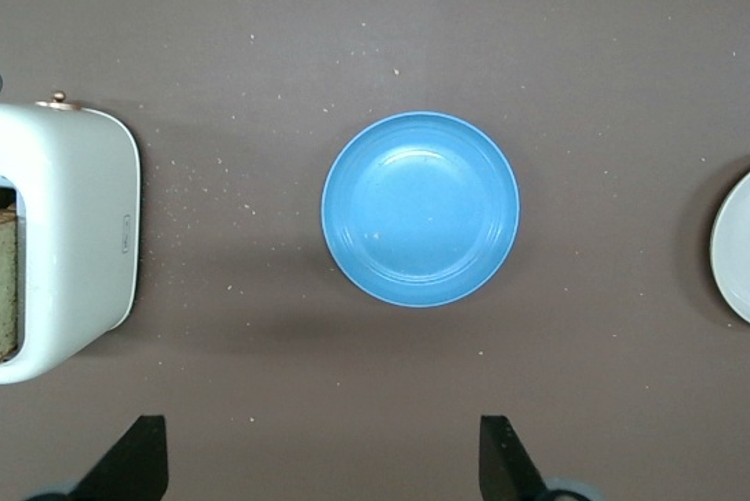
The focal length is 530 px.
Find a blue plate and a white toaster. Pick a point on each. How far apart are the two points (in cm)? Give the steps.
Blue plate: pixel (418, 191), depth ≈ 54.8 cm
White toaster: pixel (59, 158), depth ≈ 40.6 cm
Gap across the image ≈ 29.2 cm
Depth gap = 54.8 − 40.6 = 14.2 cm
Total distance = √(gap across the image² + depth gap²) = √(29.2² + 14.2²) = 32.5 cm
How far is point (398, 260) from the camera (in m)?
0.56
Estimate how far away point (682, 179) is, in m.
0.55
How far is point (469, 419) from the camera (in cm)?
59.5
